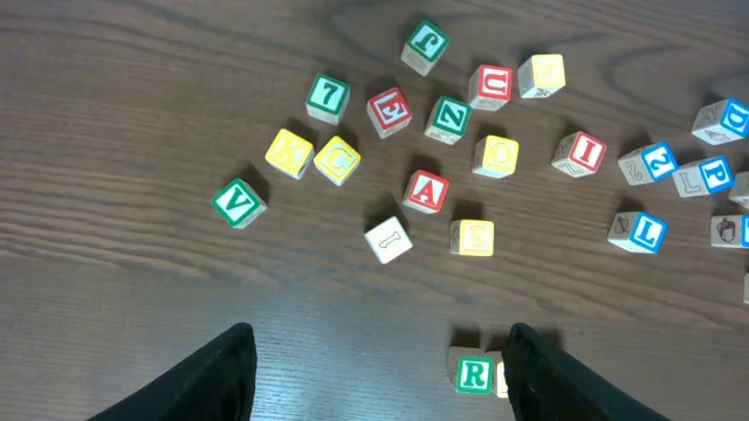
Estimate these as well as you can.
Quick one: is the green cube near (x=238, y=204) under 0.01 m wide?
no
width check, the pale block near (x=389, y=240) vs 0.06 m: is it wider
no
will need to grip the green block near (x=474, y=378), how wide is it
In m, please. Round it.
0.03
